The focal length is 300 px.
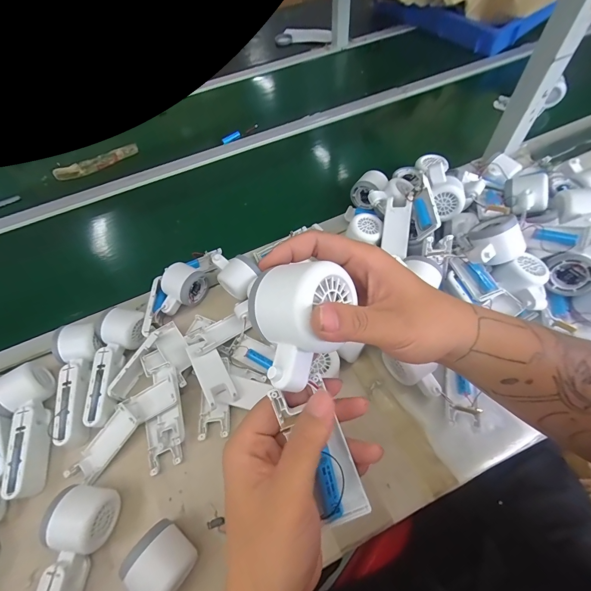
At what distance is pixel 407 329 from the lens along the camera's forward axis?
184 millimetres

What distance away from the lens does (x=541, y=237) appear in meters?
0.425

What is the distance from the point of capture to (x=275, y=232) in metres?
0.772

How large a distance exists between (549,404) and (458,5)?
111.5cm

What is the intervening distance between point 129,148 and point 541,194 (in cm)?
87.9

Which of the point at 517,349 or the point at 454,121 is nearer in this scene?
the point at 517,349

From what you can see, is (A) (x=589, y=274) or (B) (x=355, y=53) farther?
(B) (x=355, y=53)

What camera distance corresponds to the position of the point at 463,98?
3.433 ft

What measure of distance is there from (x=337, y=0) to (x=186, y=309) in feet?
3.350

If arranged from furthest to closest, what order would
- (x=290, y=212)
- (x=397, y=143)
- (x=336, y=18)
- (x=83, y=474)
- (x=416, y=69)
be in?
(x=397, y=143), (x=416, y=69), (x=336, y=18), (x=290, y=212), (x=83, y=474)

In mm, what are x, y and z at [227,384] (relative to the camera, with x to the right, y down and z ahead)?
(-91, 118, 405)

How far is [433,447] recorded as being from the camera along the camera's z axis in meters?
0.372

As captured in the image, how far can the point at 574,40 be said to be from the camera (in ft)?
1.455

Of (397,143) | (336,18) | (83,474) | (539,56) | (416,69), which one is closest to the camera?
(83,474)

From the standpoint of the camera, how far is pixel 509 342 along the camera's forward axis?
21.7 cm

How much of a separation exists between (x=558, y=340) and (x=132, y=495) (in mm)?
475

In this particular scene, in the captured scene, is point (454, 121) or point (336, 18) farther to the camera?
point (454, 121)

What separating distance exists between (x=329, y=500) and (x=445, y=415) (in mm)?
240

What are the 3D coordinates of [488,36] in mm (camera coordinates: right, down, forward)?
(531, -714, 835)

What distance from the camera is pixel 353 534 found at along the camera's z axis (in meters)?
0.340

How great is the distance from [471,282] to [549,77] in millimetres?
370

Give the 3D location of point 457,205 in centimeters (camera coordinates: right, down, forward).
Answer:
(23.9, -13.3, 44.6)

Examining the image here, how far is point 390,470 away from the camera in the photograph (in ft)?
1.203
